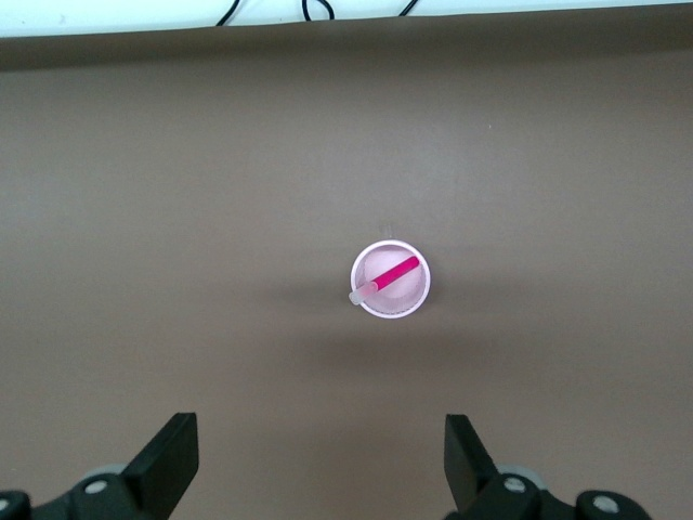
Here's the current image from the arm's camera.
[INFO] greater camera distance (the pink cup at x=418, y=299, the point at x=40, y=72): point at x=40, y=72
